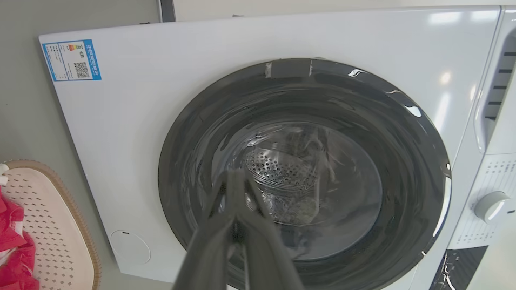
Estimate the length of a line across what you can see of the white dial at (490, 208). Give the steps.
Physical size: about 5.3 cm
Edges: (481, 218), (505, 194)
Apparent size = sqrt((505 - 481)^2 + (218 - 194)^2) = 34 px
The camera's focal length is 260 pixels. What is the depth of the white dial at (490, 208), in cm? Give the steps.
Distance from the camera = focal length * physical size / apparent size = 260 * 5.3 / 34 = 40.5 cm
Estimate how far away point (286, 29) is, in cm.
36.2
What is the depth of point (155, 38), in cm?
38.9
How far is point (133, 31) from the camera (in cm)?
38.9
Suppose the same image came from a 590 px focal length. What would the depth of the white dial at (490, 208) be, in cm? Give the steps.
Distance from the camera = focal length * physical size / apparent size = 590 * 5.3 / 34 = 92.0 cm
